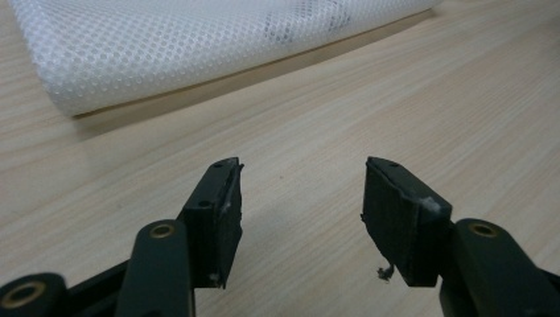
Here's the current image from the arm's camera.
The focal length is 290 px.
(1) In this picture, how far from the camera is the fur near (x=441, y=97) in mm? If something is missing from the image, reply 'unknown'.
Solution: unknown
